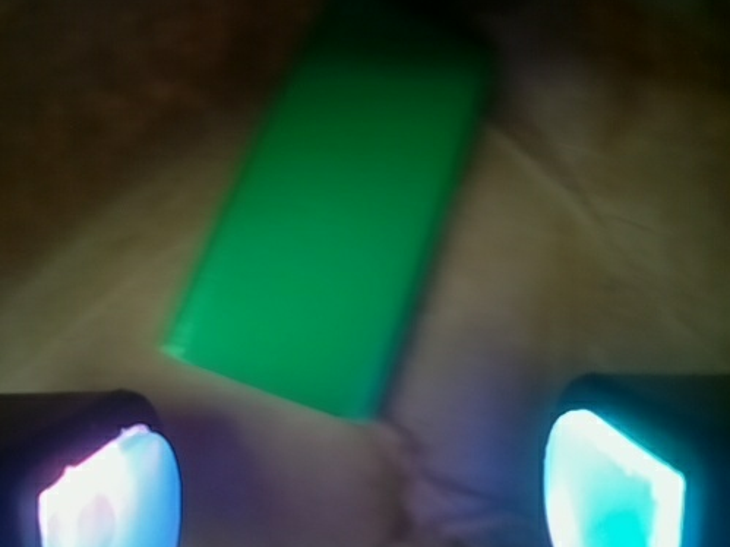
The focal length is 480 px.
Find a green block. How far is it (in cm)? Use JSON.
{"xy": [299, 306], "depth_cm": 6.8}
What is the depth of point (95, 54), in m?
0.079
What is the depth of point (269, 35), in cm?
8.7
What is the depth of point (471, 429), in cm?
7.7
